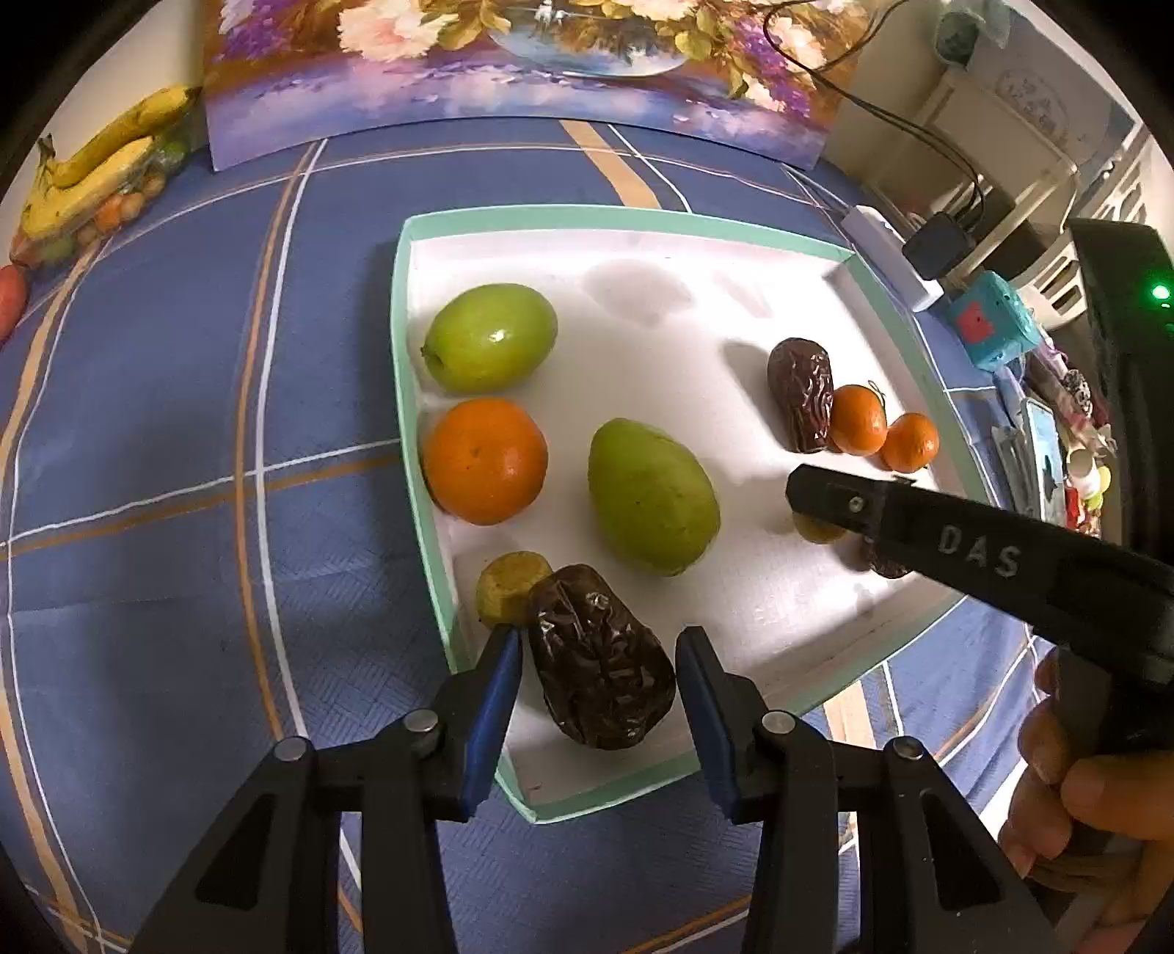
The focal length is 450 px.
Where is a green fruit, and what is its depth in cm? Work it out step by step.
Location: (654, 498)
Edge pixels: (589, 460), (712, 539)
Size in pixels = sqrt((712 - 589)^2 + (539 - 460)^2) = 146 px
Actual size: about 4.5 cm
Distance from the camera = focal length * actual size / size in pixels = 450 * 4.5 / 146 = 13.9 cm
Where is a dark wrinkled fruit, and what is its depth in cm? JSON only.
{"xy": [605, 671], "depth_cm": 10.5}
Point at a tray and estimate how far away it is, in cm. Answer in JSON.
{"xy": [674, 310], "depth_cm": 20.5}
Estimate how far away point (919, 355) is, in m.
0.222
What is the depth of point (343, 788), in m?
0.060
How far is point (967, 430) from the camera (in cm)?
26.3
